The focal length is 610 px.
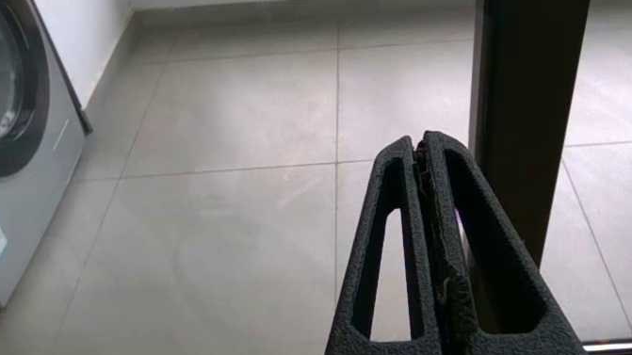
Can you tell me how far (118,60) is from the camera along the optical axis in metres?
2.253

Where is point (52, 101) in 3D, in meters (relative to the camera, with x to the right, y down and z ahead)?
(-0.705, -0.205, 1.696)

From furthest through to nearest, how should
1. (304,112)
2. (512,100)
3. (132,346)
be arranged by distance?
(304,112)
(132,346)
(512,100)

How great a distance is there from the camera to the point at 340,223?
1.662 meters

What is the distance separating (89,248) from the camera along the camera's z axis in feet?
5.465

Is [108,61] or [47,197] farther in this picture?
[108,61]

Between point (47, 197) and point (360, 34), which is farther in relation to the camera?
point (360, 34)

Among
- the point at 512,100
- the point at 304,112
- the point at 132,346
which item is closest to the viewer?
the point at 512,100

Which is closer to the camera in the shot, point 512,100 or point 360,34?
point 512,100

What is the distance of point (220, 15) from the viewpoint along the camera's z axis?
7.899 feet

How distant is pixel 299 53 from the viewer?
2209mm

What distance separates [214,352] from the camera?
1413 millimetres

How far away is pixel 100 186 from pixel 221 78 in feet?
1.898

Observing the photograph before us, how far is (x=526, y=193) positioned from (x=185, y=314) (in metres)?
0.990

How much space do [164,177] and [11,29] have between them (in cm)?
55.5

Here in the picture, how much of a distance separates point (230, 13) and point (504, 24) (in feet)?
6.427

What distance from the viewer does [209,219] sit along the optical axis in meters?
1.700

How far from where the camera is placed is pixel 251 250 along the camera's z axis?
1.620 meters

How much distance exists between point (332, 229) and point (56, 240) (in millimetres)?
737

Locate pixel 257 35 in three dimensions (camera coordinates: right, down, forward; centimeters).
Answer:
(-21.5, -53.4, 231.0)

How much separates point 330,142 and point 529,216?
1.165m

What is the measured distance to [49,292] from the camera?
1.575m

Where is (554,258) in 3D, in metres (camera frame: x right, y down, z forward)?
(0.615, 0.210, 1.517)
